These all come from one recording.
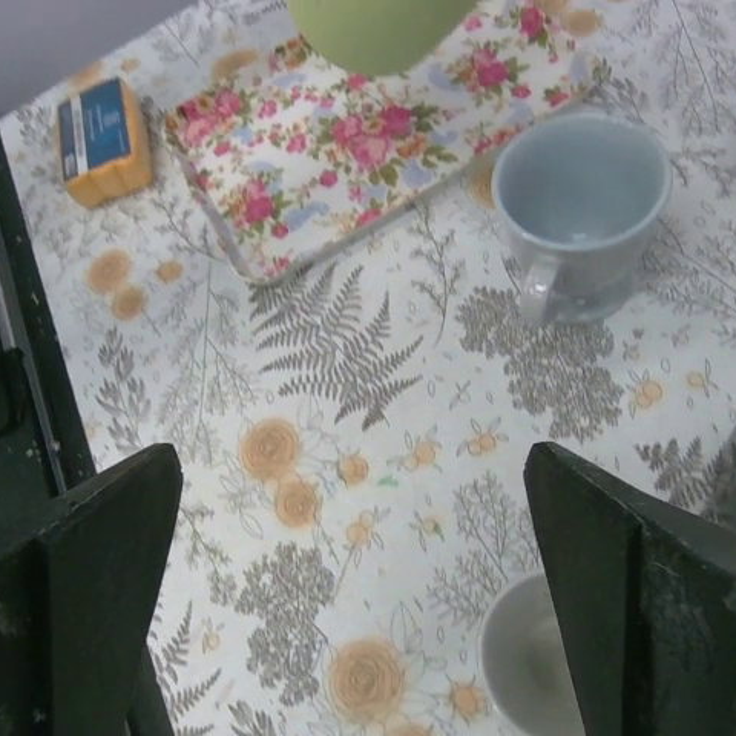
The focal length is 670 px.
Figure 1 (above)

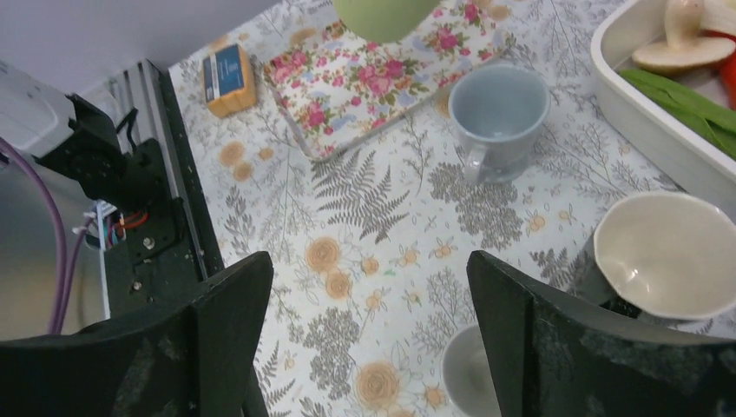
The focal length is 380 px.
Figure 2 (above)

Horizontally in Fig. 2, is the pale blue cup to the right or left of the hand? right
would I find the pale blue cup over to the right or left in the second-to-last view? right
